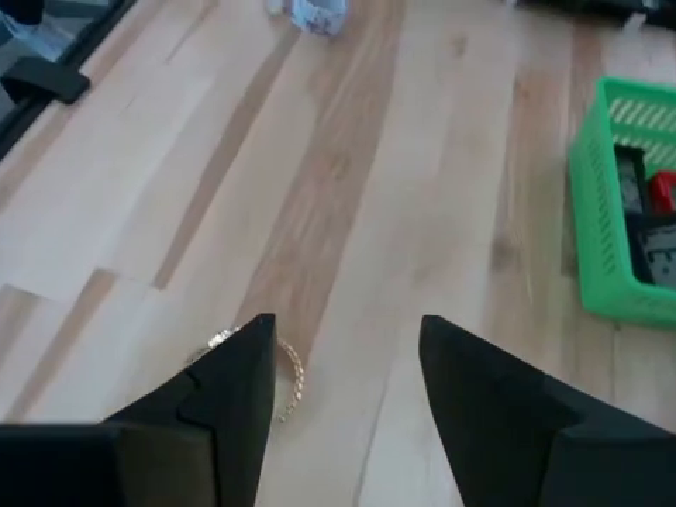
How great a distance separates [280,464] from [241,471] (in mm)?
162

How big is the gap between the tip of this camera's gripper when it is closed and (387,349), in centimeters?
15.1

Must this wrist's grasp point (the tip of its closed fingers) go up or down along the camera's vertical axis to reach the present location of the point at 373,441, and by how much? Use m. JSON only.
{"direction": "down", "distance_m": 0.075}

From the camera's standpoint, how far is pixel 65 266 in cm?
25.5

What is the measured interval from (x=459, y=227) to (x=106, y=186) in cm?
22.9

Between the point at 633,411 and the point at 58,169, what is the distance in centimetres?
37.0

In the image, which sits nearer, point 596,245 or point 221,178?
point 596,245

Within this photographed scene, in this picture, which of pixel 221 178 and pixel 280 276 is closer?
pixel 280 276

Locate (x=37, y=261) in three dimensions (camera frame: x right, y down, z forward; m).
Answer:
(-0.176, 0.005, 0.254)

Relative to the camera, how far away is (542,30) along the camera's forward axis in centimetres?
41.4

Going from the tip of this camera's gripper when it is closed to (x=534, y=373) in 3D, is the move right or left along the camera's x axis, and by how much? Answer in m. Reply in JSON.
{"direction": "right", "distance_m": 0.030}

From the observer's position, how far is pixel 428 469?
228 millimetres

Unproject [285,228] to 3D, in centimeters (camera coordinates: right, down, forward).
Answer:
(-3.3, -1.5, 28.5)

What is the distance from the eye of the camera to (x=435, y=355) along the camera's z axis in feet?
0.316

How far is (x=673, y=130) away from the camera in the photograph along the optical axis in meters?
0.318

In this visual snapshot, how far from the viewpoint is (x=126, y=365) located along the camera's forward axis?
233 millimetres

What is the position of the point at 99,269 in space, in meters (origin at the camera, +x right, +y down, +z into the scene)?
(-0.139, 0.009, 0.257)

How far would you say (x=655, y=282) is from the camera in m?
0.275

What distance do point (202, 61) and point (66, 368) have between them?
0.245 metres

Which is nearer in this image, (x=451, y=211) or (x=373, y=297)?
(x=373, y=297)

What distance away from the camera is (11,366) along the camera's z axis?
0.225 m

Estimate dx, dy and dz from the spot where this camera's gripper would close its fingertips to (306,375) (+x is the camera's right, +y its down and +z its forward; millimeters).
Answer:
(-20, 46, 133)

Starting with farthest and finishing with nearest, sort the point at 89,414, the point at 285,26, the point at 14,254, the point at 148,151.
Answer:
the point at 285,26 → the point at 148,151 → the point at 14,254 → the point at 89,414

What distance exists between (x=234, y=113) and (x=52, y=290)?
0.169 m

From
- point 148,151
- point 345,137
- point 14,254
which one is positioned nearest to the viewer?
point 14,254

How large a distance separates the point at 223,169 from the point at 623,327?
0.867ft

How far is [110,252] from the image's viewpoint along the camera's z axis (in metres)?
0.263
